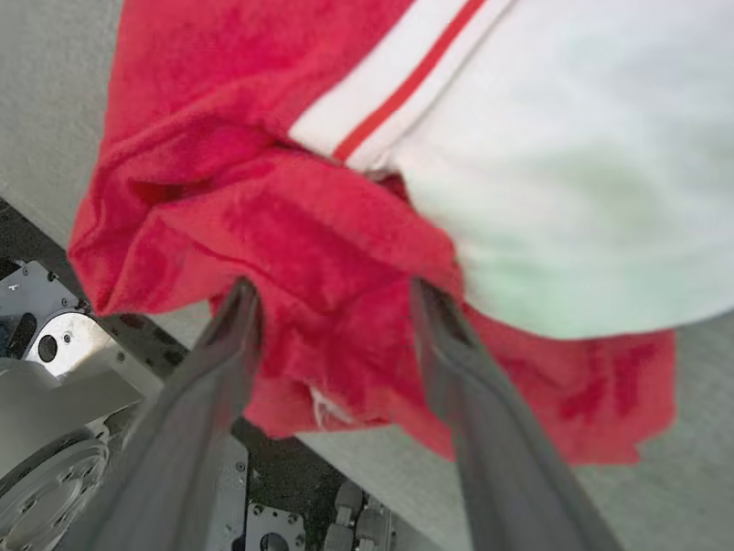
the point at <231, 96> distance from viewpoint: 122 mm
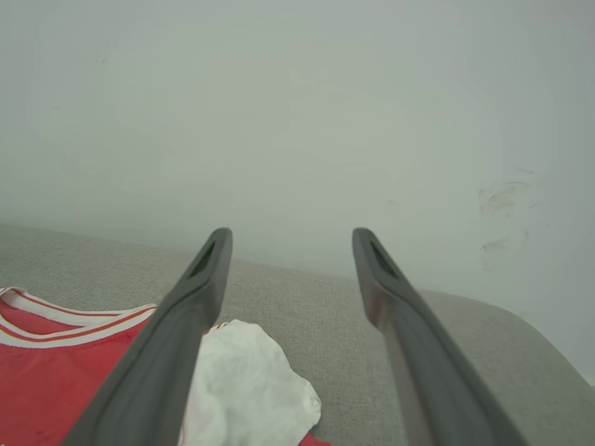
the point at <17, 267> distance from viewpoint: 337 mm
